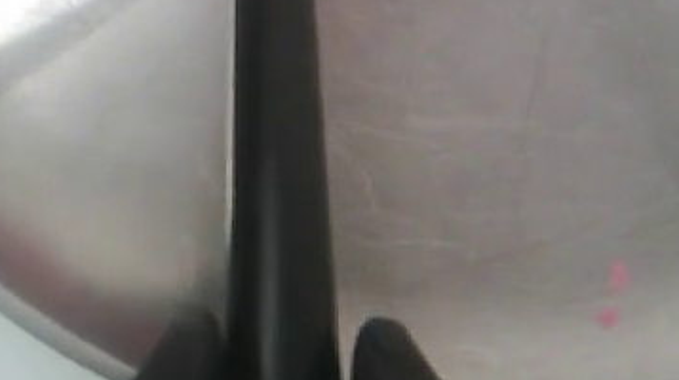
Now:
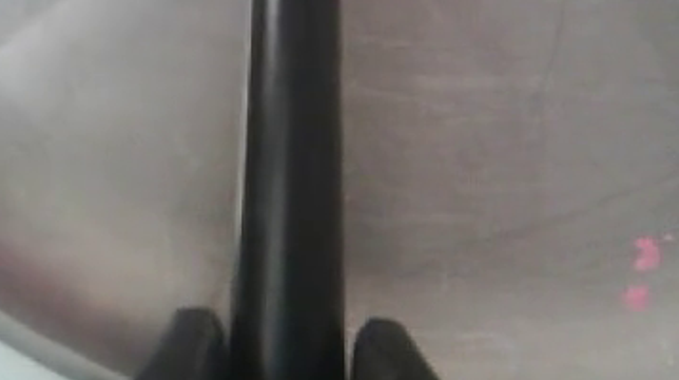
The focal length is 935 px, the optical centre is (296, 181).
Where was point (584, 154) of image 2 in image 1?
[561, 187]
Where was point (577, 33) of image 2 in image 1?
[555, 81]
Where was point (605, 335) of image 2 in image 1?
[579, 347]
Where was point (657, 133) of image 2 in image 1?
[626, 170]
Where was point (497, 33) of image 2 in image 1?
[484, 80]
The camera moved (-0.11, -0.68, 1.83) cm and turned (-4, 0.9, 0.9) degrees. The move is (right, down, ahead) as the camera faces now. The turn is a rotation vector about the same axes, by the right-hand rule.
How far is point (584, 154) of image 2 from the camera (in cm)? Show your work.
In image 1: (561, 187)
Lens distortion: small
With the camera's turn undone = (561, 187) rotated by (4, -0.9, -0.9) degrees = (545, 118)
Parallax in x = 545 − 584 = -39 px
Pixels from centre = 545 − 296 = 249 px
Depth = (focal length × move right − pixels from centre × move ahead) / parallax = (935 × (-0.11) − 249 × 1.83) / (-39) = (-102.85 − 455.67) / (-39) = -558.52 / (-39) = 14.3 cm
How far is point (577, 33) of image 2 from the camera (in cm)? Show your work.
In image 1: (555, 81)
Lens distortion: small
With the camera's turn undone = (555, 81) rotated by (4, -0.9, -0.9) degrees = (540, 11)
Parallax in x = 540 − 577 = -37 px
Pixels from centre = 540 − 296 = 244 px
Depth = (focal length × move right − pixels from centre × move ahead) / parallax = (935 × (-0.11) − 244 × 1.83) / (-37) = (-102.85 − 446.52) / (-37) = -549.37 / (-37) = 14.8 cm
